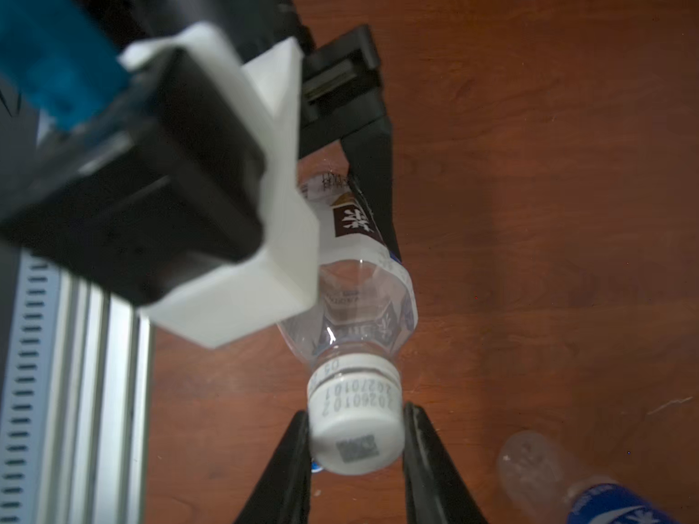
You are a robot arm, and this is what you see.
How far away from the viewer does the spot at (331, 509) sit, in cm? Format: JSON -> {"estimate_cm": 29.8}
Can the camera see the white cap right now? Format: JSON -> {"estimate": true}
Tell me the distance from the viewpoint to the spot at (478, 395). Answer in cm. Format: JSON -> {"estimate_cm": 31.0}
